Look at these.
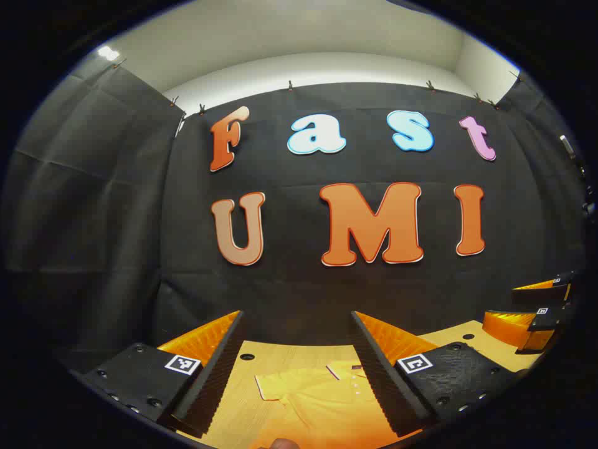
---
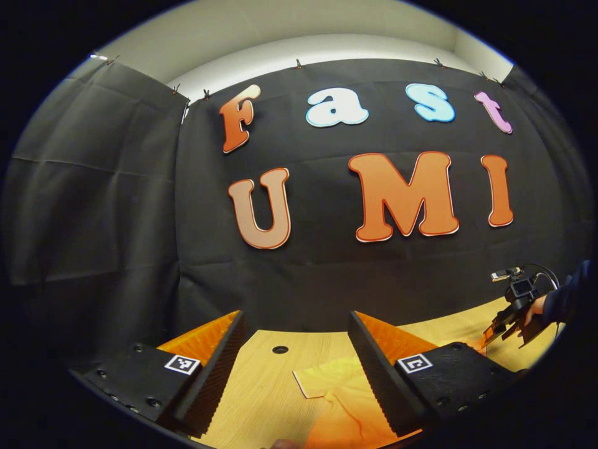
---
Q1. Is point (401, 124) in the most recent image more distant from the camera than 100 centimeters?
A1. Nope

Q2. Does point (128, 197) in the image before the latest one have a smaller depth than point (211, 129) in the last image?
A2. Yep

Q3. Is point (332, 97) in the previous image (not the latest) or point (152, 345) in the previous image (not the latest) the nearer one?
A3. Point (152, 345) in the previous image (not the latest)

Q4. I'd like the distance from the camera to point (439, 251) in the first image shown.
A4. ~64 centimeters

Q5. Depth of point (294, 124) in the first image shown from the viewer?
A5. ~85 centimeters

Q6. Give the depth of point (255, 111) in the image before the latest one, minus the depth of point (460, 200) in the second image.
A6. 43 centimeters

